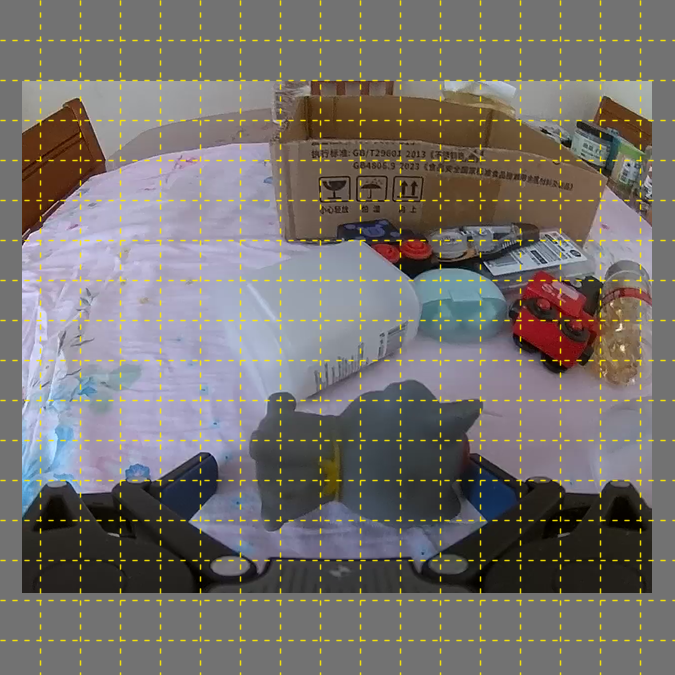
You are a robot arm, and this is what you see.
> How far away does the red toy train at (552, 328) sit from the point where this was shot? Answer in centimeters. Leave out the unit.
17.1
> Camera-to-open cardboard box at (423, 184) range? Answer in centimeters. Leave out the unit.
22.8
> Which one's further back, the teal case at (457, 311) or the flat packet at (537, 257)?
flat packet
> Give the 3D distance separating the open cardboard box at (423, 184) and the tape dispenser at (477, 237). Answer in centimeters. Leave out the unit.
5.1
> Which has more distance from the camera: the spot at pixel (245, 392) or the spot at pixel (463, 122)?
spot at pixel (463, 122)
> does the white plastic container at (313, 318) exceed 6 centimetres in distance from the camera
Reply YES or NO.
YES
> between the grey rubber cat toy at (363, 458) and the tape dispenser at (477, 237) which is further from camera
tape dispenser
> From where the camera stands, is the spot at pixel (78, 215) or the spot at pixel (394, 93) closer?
spot at pixel (78, 215)
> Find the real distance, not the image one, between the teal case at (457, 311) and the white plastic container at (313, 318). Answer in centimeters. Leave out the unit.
8.0
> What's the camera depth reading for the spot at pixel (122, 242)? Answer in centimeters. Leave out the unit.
27.2
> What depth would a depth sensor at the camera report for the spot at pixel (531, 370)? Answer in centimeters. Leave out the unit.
18.2
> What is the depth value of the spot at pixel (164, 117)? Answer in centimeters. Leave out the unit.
112.2
